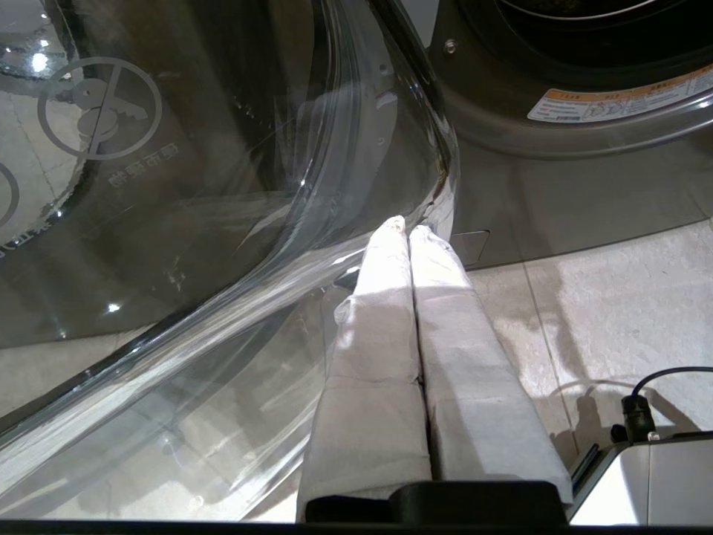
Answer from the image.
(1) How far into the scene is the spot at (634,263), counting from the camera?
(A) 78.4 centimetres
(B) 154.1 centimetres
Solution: (A)
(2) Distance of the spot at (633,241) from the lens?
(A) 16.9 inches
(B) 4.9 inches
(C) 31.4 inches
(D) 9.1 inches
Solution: (C)
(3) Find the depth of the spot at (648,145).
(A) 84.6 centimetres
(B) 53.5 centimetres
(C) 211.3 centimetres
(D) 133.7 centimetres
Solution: (B)
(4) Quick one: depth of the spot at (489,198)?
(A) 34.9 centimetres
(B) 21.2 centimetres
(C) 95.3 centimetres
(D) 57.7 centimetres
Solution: (D)
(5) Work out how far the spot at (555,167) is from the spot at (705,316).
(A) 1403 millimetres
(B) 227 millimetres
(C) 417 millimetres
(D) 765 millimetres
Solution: (C)
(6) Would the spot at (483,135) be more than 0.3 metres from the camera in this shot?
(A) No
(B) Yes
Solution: (B)
